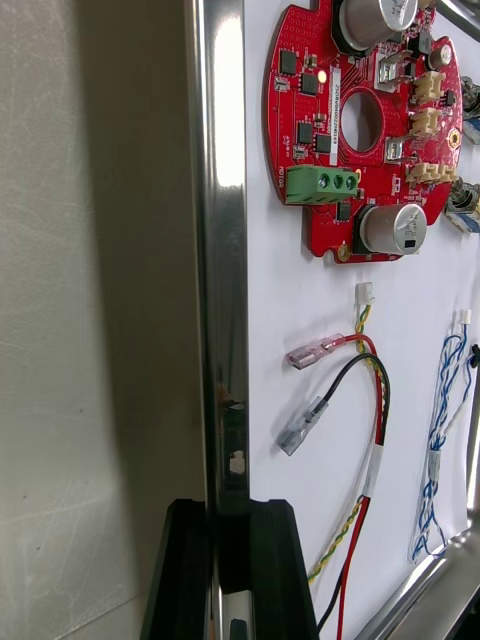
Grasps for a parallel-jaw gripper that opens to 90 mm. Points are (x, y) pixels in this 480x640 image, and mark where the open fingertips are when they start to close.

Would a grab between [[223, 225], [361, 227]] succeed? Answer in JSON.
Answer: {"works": false, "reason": "finger_hits_object"}

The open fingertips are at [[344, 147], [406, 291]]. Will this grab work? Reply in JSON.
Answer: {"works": false, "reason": "blocked"}

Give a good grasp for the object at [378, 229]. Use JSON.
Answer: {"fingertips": [[312, 237], [431, 221]]}

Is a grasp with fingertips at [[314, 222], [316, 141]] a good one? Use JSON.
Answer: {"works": true}

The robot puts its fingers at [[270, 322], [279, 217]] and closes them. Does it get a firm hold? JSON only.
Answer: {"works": false, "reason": "misses"}

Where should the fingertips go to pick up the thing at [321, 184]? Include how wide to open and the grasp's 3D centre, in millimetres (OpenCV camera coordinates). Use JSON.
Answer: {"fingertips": [[314, 236], [323, 128]], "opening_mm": 31, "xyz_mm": [27, -41, 120]}

